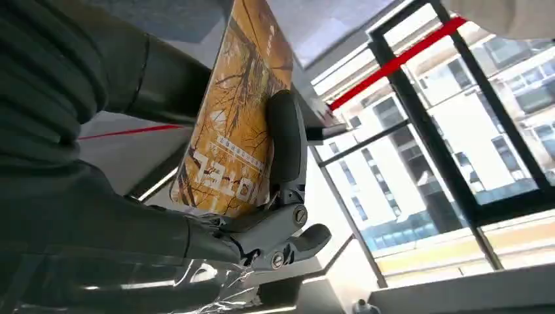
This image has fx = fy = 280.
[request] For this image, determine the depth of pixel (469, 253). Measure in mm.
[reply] Around 3385 millimeters.
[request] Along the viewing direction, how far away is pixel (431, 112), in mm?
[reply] Around 3316 millimeters.
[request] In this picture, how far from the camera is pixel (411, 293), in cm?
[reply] Around 310.7 centimeters.
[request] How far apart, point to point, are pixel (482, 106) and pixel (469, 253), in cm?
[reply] Around 174.6 centimeters.
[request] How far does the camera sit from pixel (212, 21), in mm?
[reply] Around 1816 millimeters.
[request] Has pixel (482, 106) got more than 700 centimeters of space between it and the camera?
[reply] No.
